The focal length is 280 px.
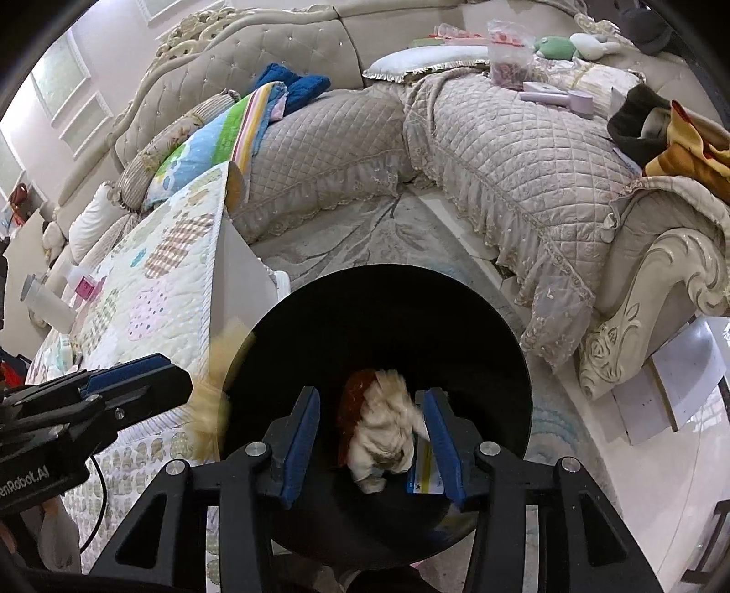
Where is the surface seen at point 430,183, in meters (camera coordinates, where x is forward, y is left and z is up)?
(1.003, -0.250, 0.560)

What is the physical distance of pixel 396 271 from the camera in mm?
199

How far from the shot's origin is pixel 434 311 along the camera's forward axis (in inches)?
8.14

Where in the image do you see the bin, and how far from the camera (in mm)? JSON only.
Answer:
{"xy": [379, 278], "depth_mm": 207}

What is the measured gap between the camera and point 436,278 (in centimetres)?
18.6

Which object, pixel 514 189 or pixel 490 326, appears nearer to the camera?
pixel 490 326

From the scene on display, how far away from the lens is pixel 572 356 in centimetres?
54.7

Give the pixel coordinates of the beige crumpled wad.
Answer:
[388, 429]

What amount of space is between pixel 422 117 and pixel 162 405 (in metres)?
1.024

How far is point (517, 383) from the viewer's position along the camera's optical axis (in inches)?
5.64

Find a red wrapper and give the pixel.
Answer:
[356, 392]

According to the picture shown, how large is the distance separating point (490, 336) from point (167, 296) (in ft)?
0.984

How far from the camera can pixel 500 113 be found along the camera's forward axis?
468mm

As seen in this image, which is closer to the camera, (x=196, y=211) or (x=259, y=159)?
(x=196, y=211)

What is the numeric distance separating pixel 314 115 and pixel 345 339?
961mm

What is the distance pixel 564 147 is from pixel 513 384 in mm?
511

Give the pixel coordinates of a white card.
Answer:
(424,475)

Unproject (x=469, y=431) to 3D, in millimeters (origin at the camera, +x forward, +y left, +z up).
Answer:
(83, -33, -35)

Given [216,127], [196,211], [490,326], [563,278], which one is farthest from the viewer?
[216,127]

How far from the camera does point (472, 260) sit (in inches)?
30.64

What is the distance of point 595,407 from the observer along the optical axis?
47.3 cm
